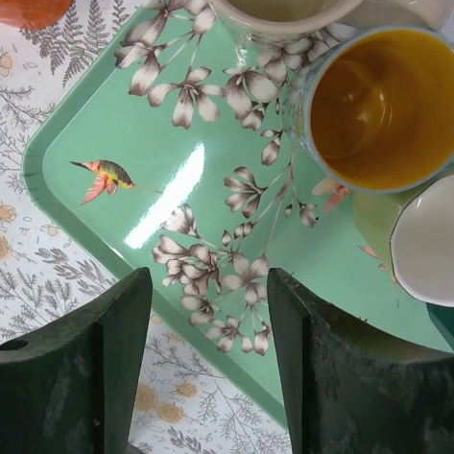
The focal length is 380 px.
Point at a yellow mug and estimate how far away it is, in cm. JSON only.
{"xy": [378, 109], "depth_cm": 29.0}
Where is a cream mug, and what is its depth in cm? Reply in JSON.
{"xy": [255, 24], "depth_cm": 16.3}
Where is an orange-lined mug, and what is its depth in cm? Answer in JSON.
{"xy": [27, 11], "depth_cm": 26.5}
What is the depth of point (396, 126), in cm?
26.6
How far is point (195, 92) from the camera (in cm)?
30.5
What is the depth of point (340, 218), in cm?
33.0
